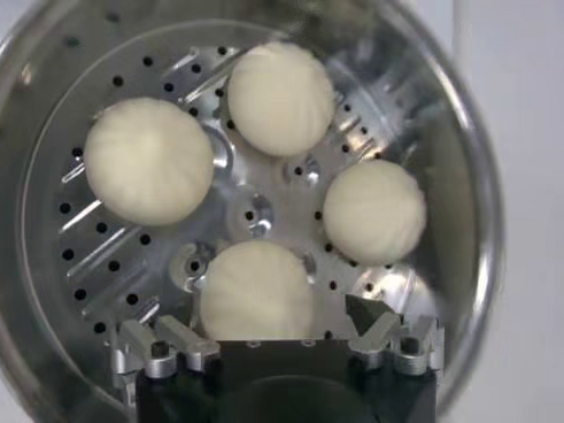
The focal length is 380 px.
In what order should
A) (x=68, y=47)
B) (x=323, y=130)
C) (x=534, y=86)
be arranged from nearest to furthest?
1. (x=68, y=47)
2. (x=323, y=130)
3. (x=534, y=86)

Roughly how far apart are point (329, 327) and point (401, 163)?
0.135 meters

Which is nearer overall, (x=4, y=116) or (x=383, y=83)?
(x=4, y=116)

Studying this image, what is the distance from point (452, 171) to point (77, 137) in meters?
0.254

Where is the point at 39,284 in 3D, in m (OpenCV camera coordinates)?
(-0.139, 0.042, 0.206)

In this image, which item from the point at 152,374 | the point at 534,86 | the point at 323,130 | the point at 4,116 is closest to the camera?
the point at 152,374

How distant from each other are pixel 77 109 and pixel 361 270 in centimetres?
22.5

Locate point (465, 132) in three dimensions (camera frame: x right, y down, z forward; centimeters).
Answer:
(12.4, -5.3, 26.7)

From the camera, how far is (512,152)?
479mm

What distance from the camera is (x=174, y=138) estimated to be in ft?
0.699

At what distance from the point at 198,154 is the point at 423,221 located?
159 millimetres

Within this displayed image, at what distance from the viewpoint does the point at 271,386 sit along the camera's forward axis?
0.135m

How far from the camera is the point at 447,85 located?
0.262 m

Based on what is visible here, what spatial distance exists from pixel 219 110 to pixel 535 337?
1.292 feet

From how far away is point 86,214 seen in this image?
0.227m

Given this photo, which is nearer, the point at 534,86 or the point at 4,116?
the point at 4,116

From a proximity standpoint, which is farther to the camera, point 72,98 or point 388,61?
point 388,61

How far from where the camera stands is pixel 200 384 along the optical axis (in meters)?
0.137

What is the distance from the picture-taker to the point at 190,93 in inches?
10.43

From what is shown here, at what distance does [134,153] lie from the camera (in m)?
0.203

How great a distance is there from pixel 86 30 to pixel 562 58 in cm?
48.7

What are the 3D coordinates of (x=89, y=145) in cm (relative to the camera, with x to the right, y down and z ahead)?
(-11.1, -3.8, 20.9)

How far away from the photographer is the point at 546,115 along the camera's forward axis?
44.9cm
